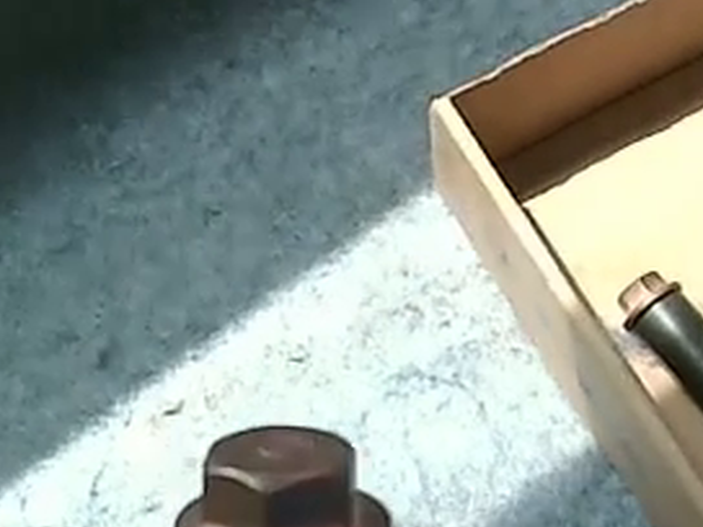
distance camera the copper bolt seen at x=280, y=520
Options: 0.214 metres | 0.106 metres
0.106 metres
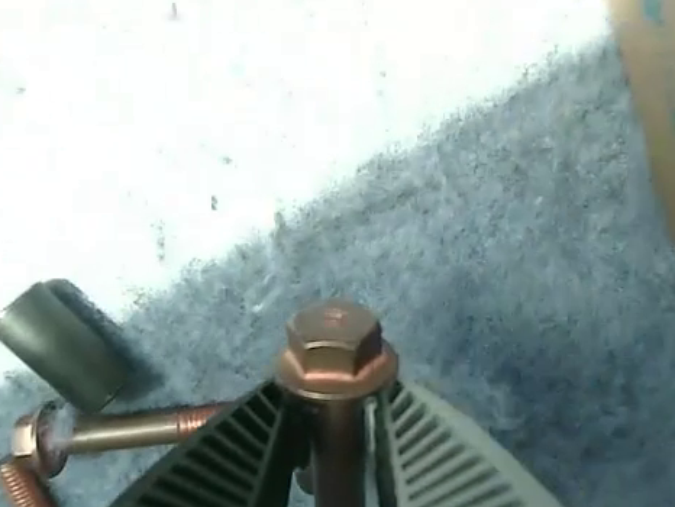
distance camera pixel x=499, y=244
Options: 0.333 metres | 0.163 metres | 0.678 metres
0.163 metres
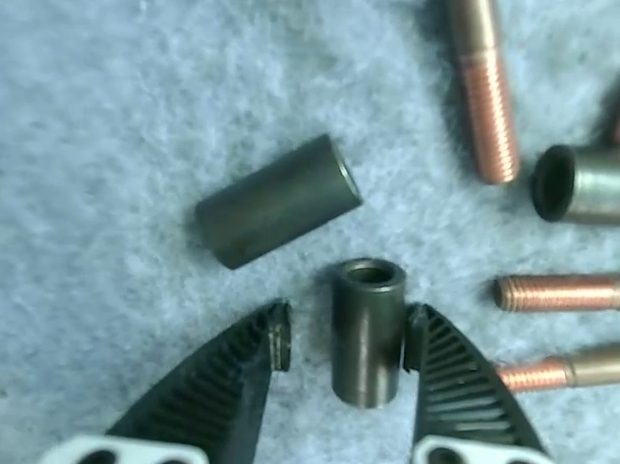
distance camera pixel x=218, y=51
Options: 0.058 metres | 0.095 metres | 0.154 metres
0.095 metres
